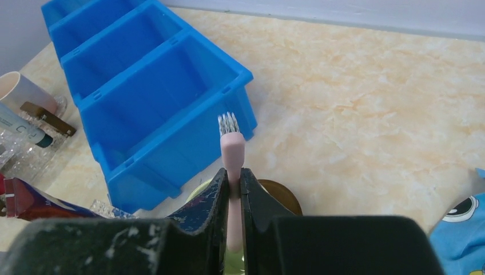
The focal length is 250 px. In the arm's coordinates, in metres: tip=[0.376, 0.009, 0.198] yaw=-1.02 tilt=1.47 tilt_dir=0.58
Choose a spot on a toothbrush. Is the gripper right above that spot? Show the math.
Toothbrush: pixel (233, 141)
Going straight down, the gripper lands at: (275, 239)
Error right in the image ≈ 0.012 m (as if seen from straight overhead; perspective puts the point's pixel left of the landing spot)
Error up in the image ≈ -0.012 m (as if seen from straight overhead; perspective puts the point's pixel above the landing spot)
Image right, in the arm's axes = (cos(yaw), sin(yaw)) = (cos(-1.02), sin(-1.02)) = (0.523, -0.852)
Image up, in the arm's axes = (-sin(yaw), cos(yaw)) = (0.852, 0.523)
Move = error right * image right + error up * image up = 0.012 * (0.523, -0.852) + (-0.012) * (0.852, 0.523) = (-0.004, -0.017) m
New position = tip + move = (0.376, 0.009) + (-0.004, -0.017) = (0.372, -0.008) m
Length of the move = sqrt((-0.004)^2 + (-0.017)^2) = 0.017 m
Lined up (within 0.02 m)? 0.017 < 0.02, so yes
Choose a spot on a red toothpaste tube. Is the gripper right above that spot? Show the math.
Red toothpaste tube: pixel (31, 204)
Going straight down, the gripper lands at: (275, 239)
Error right in the image ≈ -0.181 m
Error up in the image ≈ 0.001 m
Image right, in the arm's axes = (cos(yaw), sin(yaw)) = (cos(-1.02), sin(-1.02)) = (0.523, -0.852)
Image up, in the arm's axes = (-sin(yaw), cos(yaw)) = (0.852, 0.523)
Move = error right * image right + error up * image up = -0.181 * (0.523, -0.852) + 0.001 * (0.852, 0.523) = (-0.094, 0.155) m
New position = tip + move = (0.376, 0.009) + (-0.094, 0.155) = (0.282, 0.164) m
Length of the move = sqrt((-0.094)^2 + 0.155^2) = 0.181 m
Lined up (within 0.02 m)? 0.181 >= 0.02, so no
